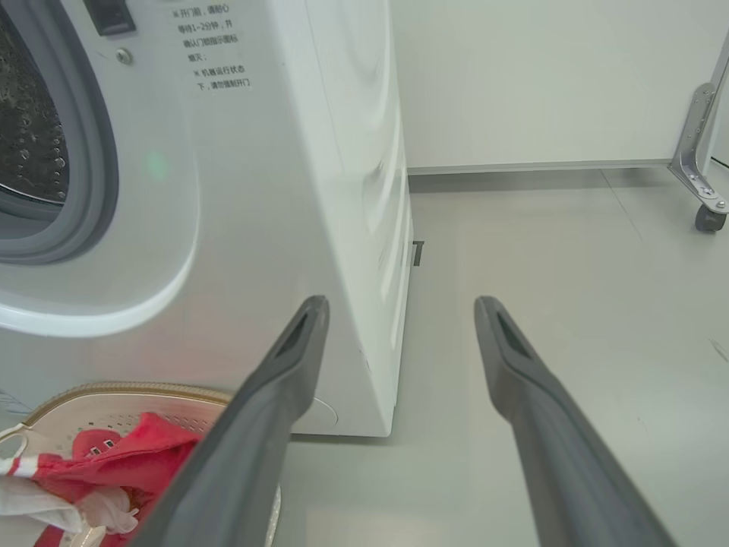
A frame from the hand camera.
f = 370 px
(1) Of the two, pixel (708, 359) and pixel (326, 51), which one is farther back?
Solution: Pixel (708, 359), I'd say.
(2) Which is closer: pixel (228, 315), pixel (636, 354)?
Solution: pixel (228, 315)
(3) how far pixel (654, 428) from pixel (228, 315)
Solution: 503 millimetres
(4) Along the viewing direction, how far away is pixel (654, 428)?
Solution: I'd say 410 millimetres.
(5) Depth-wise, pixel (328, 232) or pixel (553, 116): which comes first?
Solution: Pixel (328, 232) is nearer.
